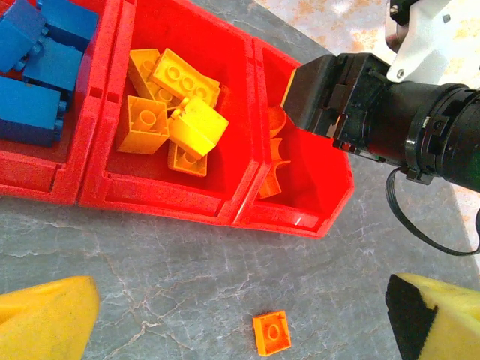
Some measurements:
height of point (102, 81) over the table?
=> 3.2 inches.
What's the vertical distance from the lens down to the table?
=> 9.6 inches.
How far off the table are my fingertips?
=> 6.4 inches.
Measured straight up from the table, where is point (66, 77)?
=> 1.4 inches.
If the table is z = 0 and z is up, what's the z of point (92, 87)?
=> 3.1 inches.
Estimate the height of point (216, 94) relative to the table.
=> 1.5 inches.
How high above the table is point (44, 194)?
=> 1.3 inches.
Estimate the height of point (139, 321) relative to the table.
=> 0.0 inches.
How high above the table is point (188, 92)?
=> 1.4 inches.
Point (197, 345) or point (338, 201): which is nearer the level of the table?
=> Point (197, 345).
